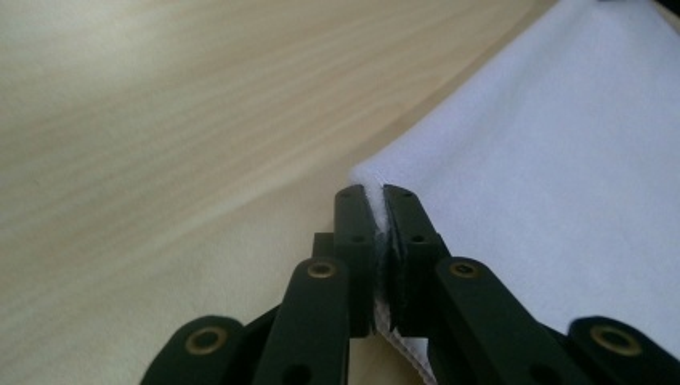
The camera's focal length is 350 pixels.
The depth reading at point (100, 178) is 117 mm.
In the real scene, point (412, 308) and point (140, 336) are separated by 79 mm, point to point.
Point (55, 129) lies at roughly 121 mm from the camera.
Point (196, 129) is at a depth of 138 mm.
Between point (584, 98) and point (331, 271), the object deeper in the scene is point (584, 98).
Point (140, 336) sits 100 mm from the camera.
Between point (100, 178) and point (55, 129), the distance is 25 mm.
